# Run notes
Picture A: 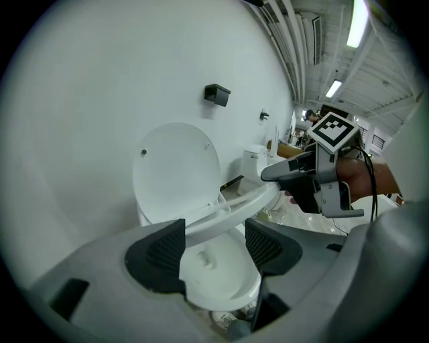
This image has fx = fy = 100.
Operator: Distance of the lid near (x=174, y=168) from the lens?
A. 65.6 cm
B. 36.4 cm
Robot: B
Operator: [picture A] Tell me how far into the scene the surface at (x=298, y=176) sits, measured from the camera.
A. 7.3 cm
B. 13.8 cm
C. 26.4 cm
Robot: B
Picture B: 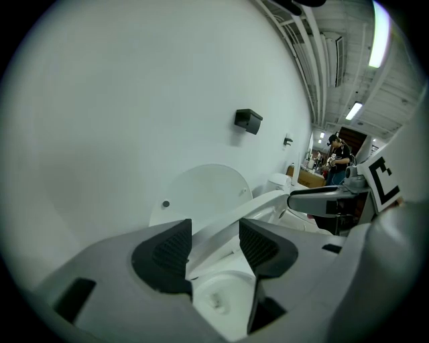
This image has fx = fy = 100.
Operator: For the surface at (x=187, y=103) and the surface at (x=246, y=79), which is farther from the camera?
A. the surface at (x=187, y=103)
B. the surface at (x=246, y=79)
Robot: B
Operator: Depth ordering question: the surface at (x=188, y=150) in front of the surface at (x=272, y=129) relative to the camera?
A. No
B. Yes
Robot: B
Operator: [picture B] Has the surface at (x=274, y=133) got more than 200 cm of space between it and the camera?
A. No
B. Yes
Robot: A
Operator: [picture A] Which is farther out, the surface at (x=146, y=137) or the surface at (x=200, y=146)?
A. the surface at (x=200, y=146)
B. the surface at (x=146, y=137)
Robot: A
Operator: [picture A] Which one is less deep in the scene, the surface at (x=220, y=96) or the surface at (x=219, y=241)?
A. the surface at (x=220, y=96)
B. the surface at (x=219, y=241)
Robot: B
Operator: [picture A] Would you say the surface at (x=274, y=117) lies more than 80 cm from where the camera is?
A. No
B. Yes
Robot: B
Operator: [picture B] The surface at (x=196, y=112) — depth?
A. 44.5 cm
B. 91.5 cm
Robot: A
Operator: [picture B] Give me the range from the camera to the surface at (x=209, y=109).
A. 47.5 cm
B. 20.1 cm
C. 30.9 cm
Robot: A
